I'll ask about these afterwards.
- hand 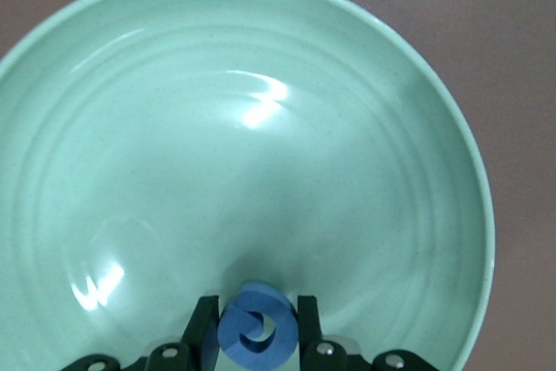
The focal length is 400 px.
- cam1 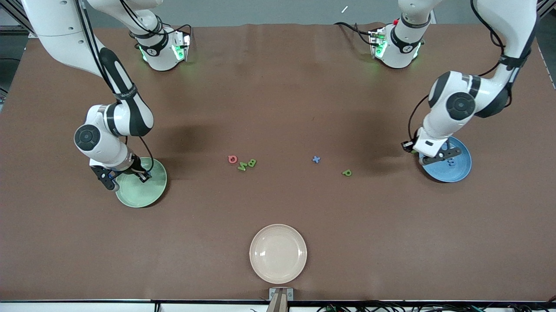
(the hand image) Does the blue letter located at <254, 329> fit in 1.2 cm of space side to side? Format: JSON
{"result": false}

